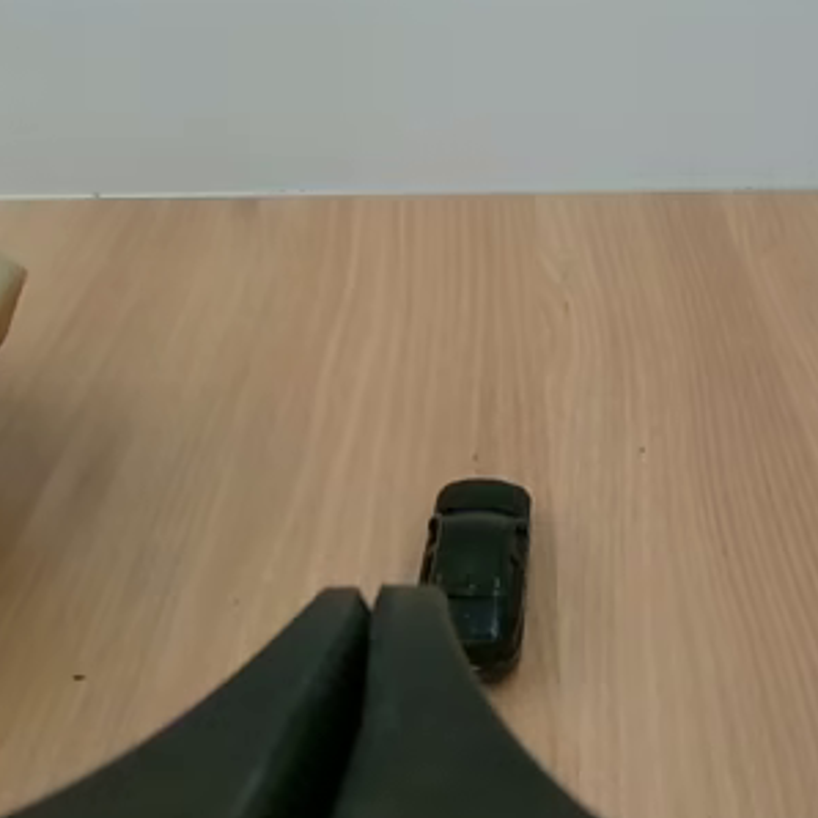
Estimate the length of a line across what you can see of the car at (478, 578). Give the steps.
Physical size ≈ 2.6 cm
Edges: (421, 574), (525, 582)
Size in pixels = √((525 − 421)² + (582 − 574)²) = 104 px
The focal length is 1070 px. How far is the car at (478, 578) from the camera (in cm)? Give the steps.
Distance from the camera = focal length × physical size / size in pixels = 1070 × 2.6 / 104 = 26.8 cm
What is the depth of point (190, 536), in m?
0.308
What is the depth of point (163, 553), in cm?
30.2
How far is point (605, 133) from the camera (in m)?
0.471
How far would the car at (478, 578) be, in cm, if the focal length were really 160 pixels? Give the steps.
Distance from the camera = focal length × physical size / size in pixels = 160 × 2.6 / 104 = 4.0 cm
